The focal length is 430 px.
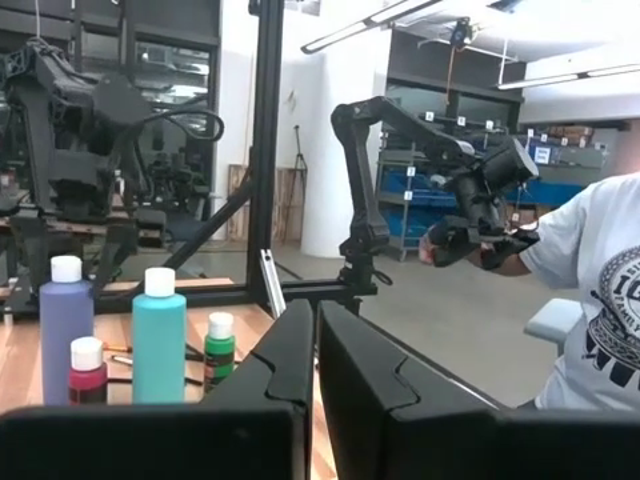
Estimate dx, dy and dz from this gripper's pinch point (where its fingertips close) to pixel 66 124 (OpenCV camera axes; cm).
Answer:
(-30.0, -15.6, 37.5)

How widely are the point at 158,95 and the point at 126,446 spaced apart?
4776mm

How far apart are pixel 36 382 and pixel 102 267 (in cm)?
18.2

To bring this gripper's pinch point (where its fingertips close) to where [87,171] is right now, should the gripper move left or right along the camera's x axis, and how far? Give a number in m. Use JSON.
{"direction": "left", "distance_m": 0.234}

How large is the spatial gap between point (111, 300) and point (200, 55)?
4.21 meters

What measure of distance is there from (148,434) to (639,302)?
0.68 m

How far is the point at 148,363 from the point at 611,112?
559.3 centimetres

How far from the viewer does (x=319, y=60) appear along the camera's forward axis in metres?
3.95

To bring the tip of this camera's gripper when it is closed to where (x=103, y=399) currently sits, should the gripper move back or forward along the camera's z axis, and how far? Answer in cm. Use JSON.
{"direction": "forward", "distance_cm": 27.8}

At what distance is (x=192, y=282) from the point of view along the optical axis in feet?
2.95

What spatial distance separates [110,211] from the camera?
458mm

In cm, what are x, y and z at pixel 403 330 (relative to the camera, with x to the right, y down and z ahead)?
(54.3, 59.4, 289.6)

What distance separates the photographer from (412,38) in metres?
4.78

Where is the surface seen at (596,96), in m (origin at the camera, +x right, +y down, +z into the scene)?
(2.923, -1.521, 4.806)

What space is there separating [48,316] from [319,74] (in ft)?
12.87

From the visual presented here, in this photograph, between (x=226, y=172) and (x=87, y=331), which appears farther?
(x=226, y=172)

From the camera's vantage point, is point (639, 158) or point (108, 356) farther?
point (639, 158)

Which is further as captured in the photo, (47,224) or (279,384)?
(47,224)

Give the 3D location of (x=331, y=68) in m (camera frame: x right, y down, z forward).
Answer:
(0.096, -1.553, 3.943)

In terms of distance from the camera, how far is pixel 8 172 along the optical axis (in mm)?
1923

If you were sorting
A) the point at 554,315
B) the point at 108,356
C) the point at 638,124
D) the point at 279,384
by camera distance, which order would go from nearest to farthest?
the point at 279,384 < the point at 108,356 < the point at 554,315 < the point at 638,124

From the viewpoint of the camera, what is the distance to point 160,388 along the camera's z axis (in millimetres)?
402

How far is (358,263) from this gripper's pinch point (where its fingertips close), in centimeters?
85.0

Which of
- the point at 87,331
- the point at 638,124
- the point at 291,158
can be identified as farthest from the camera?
the point at 638,124

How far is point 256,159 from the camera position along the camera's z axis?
0.80 metres

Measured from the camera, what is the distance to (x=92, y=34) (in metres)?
3.49

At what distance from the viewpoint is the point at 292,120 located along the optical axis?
4.17 m
